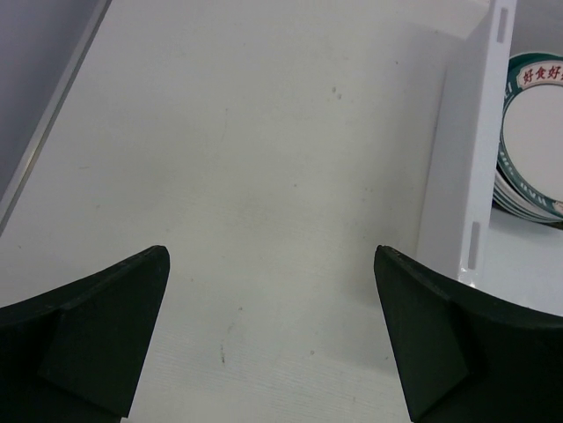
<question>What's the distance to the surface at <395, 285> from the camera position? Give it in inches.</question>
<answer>4.9 in</answer>
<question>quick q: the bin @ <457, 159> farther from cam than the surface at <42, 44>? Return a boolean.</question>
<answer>false</answer>
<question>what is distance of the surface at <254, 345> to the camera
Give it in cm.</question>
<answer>36.2 cm</answer>
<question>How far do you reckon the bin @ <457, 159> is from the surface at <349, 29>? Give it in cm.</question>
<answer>24.8 cm</answer>
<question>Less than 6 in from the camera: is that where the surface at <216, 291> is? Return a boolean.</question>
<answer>false</answer>
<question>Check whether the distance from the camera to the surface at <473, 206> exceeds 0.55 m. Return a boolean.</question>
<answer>false</answer>
